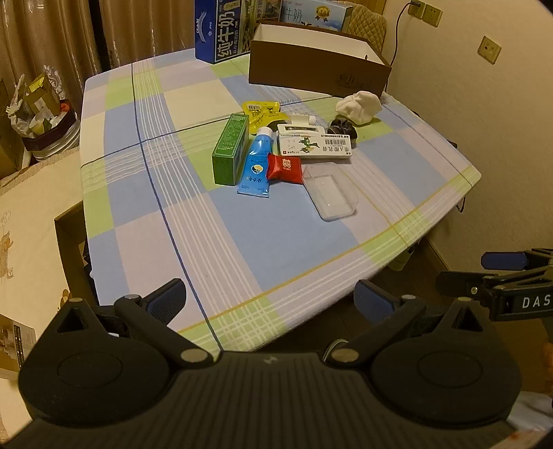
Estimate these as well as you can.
How far off is the green box located at (229, 150) from whoever took this picture?
A. 20.4 cm
B. 34.3 cm
C. 57.8 cm
D. 12.1 cm
B
Taking depth into account, what's the distance between the spot at pixel (155, 201) and the red packet located at (283, 168)?
A. 19.5 cm
B. 41.7 cm
C. 28.5 cm
A
Need depth of the white crumpled cloth located at (359, 105) from the camera.
A. 47.9 cm
B. 25.5 cm
A
Measure how much further back the open brown cardboard box located at (318, 69) is relative to the white medicine box located at (316, 146).
A. 22.0 cm
B. 11.9 cm
B
The blue tube located at (256, 162) or the yellow pouch located at (261, 110): which one is farther away from the camera?
A. the blue tube
B. the yellow pouch
B
Next: the red packet located at (283, 168) or the dark scrunchie located at (340, 127), which is closer to the camera?
A. the dark scrunchie
B. the red packet
B
